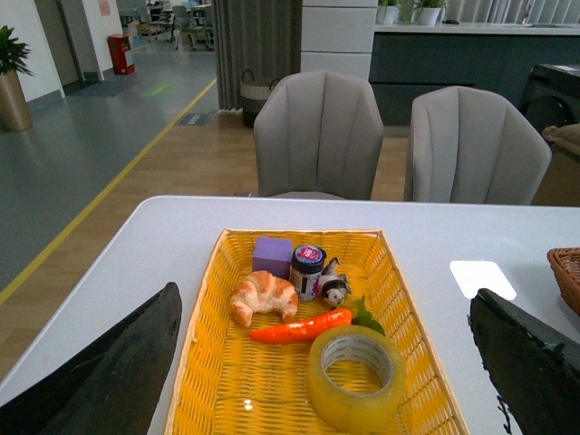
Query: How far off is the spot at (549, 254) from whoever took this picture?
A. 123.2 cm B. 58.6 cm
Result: B
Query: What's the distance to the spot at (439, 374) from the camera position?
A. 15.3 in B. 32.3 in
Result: A
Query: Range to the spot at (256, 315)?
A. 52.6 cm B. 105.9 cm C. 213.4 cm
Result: A
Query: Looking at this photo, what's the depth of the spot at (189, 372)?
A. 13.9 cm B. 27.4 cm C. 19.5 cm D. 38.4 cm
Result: D
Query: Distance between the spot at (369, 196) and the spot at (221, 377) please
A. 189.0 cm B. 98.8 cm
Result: B
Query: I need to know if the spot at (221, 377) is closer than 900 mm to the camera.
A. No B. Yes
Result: B
